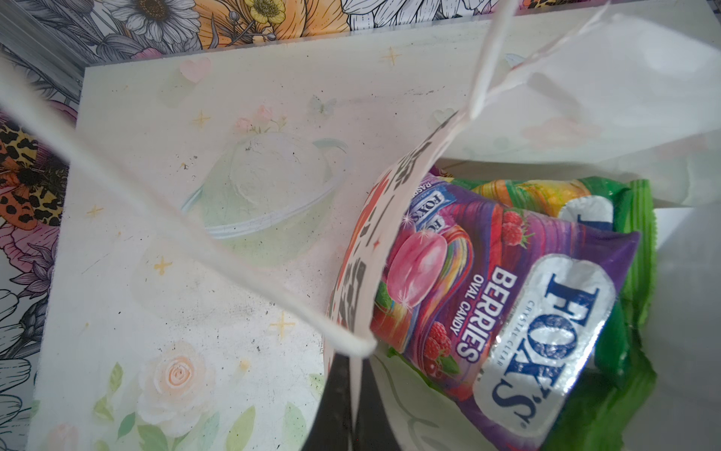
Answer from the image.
Distance (point [529, 246], point [553, 407]) (inches): 3.1
Distance (point [263, 197], point [637, 209]) (inches): 14.8
Distance (point [150, 290], point [121, 276]) (inches): 1.9
point [529, 246] distance from viewpoint (inches): 5.6
closer to camera (point [363, 49] vs point [637, 209]): point [637, 209]
point [150, 290] z-depth (inches): 13.6
